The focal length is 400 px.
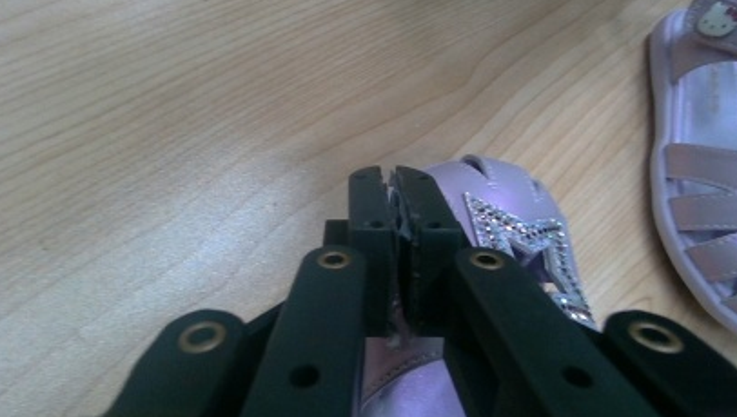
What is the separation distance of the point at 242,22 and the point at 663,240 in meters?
0.197

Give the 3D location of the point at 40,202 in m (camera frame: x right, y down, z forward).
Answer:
(-0.097, -0.002, 0.114)

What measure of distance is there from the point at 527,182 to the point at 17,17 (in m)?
0.173

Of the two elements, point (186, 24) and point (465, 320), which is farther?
point (186, 24)

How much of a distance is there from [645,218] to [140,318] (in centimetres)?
20.7

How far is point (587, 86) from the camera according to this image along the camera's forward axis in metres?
0.198

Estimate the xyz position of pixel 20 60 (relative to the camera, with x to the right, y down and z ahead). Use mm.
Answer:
(-113, -48, 125)

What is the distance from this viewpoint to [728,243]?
0.494 feet

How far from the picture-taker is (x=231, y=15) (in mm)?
152

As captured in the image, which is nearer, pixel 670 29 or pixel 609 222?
pixel 609 222

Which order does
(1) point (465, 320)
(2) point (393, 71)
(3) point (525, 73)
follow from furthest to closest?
(3) point (525, 73) > (2) point (393, 71) > (1) point (465, 320)

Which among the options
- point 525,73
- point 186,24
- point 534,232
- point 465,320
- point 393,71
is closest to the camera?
point 465,320

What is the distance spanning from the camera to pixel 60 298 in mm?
109

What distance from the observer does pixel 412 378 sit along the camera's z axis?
0.101 metres

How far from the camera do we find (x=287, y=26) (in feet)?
0.519

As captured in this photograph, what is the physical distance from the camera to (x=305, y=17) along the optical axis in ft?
0.532

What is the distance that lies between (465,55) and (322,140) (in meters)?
0.084

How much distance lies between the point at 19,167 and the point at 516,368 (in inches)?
5.65

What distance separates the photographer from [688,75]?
19.1cm

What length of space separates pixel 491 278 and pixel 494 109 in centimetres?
12.7

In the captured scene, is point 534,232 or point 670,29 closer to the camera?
point 534,232

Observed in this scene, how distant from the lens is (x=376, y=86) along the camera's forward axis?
0.161 m

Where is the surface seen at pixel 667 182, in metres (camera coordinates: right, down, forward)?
(0.132, -0.012, 0.175)
